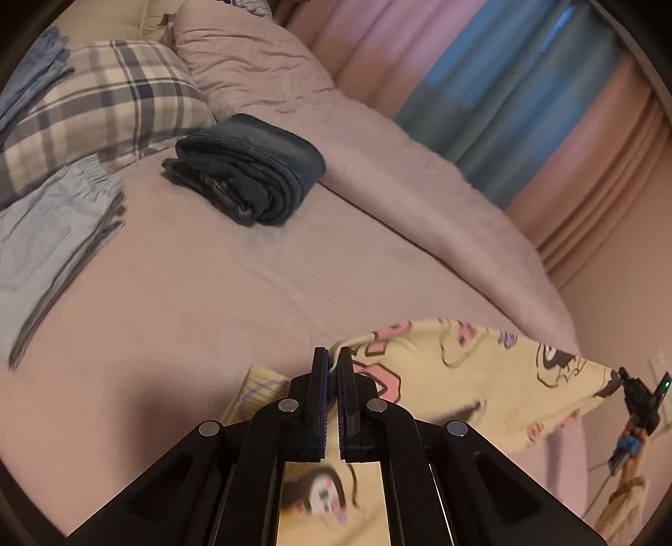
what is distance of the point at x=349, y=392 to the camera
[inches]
3.3 inches
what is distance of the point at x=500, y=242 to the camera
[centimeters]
74.9 centimeters
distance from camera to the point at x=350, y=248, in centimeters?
41.6 centimeters
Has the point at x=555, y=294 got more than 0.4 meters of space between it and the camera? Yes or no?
yes
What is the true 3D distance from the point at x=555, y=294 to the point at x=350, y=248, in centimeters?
103.2 centimeters
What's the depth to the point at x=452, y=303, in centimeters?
47.7 centimeters
